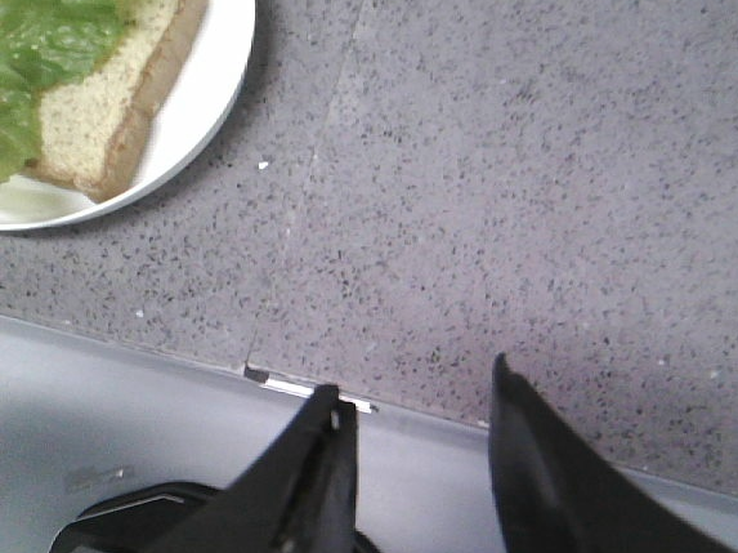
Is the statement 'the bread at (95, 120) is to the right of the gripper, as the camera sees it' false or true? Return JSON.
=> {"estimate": "false"}
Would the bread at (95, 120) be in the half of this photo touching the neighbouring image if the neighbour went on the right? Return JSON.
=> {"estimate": "no"}
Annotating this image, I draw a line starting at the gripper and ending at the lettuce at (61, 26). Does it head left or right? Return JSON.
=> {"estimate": "left"}
